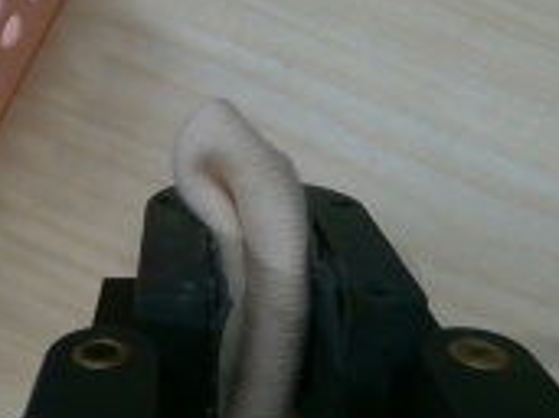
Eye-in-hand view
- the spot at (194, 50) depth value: 205 millimeters.
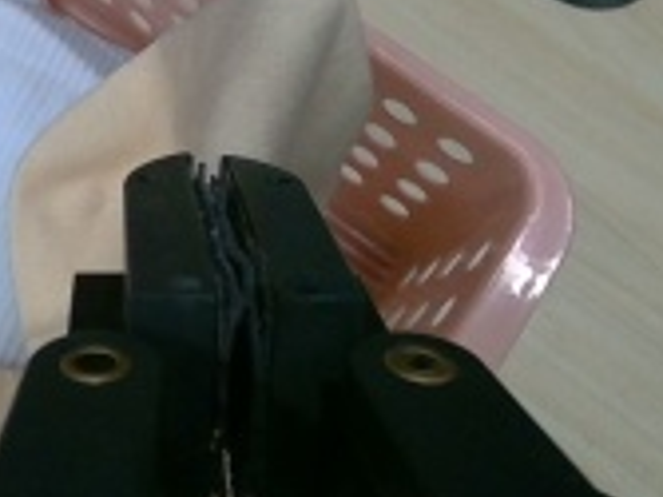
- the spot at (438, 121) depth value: 196 millimeters.
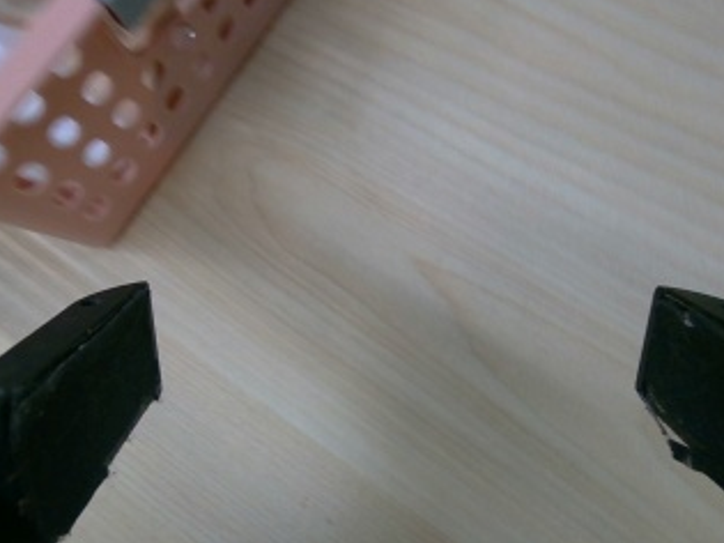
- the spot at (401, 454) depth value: 161 millimeters.
